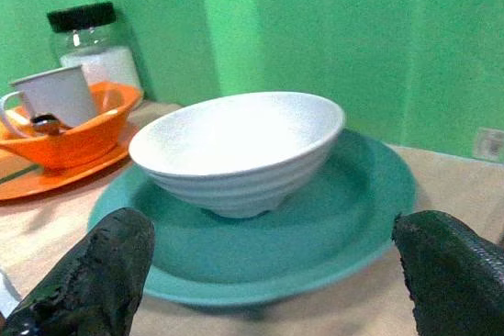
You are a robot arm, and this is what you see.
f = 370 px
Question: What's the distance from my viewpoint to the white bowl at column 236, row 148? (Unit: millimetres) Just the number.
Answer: 325

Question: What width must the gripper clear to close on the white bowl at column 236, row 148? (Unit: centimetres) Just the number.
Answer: 11.9

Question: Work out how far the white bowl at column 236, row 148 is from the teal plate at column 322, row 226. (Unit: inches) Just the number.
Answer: 4.8

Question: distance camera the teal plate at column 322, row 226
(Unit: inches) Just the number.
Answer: 9.4

